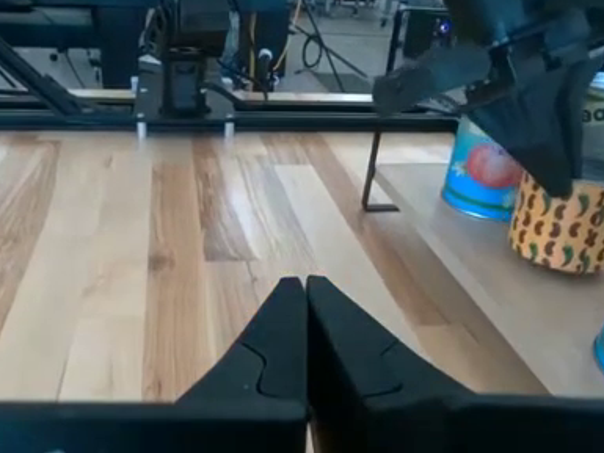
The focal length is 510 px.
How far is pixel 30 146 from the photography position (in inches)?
21.32

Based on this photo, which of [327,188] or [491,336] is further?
[327,188]

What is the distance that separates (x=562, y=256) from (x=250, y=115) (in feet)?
1.401

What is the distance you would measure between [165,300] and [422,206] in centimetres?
21.3

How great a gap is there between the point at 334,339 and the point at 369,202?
1.433 feet

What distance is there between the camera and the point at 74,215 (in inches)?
16.85

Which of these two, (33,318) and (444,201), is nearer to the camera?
(33,318)

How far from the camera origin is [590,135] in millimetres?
394

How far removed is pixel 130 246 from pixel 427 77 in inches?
10.21

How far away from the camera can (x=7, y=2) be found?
2.931ft

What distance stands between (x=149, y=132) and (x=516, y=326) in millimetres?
472

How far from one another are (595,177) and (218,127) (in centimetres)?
43.2

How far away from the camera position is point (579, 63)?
0.291 m

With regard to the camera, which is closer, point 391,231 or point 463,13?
point 463,13

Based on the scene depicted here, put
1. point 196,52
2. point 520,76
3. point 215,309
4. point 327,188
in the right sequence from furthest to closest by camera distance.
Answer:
point 196,52
point 327,188
point 215,309
point 520,76

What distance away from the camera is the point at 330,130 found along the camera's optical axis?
67.7cm

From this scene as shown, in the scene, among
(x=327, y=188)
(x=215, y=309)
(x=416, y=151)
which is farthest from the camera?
(x=416, y=151)

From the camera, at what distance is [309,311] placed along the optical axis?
8.7cm

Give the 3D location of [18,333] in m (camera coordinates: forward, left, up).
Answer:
(0.300, 0.176, -0.066)

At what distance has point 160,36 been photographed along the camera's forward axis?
57.2 cm

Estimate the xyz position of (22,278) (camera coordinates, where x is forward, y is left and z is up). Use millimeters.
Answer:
(346, 200, -37)

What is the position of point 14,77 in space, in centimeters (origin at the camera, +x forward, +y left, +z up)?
(55.7, 33.6, 17.4)

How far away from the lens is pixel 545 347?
11.29 inches
